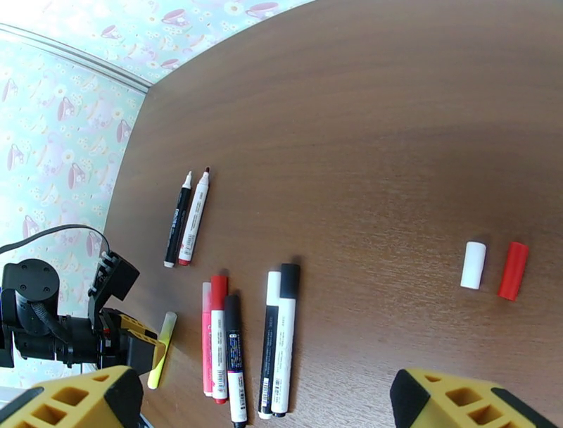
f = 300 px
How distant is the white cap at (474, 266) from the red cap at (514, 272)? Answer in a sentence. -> It's about 3.2 centimetres.
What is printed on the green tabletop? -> The tabletop is brown rather than green, and it has only a wood-grain look with nothing printed on it.
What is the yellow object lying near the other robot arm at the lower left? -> It looks like a yellow highlighter or marker.
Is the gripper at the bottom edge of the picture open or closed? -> It is open.
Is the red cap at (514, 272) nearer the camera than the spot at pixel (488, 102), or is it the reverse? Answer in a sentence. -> The closer one is the red cap at (514, 272).
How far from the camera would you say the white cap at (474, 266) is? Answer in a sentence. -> That's 16.5 centimetres.
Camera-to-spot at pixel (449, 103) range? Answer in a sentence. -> Its depth is about 20.3 centimetres.
